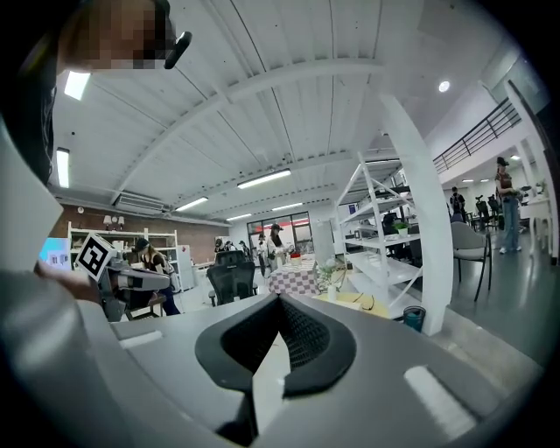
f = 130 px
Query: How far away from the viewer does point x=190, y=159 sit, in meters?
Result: 2.018 meters
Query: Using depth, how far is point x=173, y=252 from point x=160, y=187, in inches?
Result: 82.4 inches
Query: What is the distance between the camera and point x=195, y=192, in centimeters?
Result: 329.4 centimeters
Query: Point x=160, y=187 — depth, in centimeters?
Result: 256.6 centimeters
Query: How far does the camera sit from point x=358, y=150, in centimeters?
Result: 209.3 centimeters
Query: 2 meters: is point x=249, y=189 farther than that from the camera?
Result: Yes
